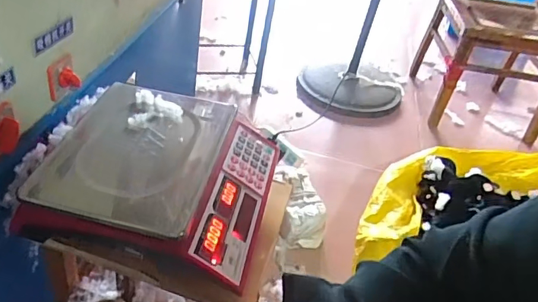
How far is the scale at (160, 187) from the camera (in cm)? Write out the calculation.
Opposite edges: (18, 187), (252, 245)
Actual span ≈ 36.4 cm
Span in pixels = √((252 - 18)² + (245 - 187)²) = 241 px
Focal length ≈ 460 px
Distance from the camera = focal length × actual span / span in pixels = 460 × 36.4 / 241 = 69.5 cm
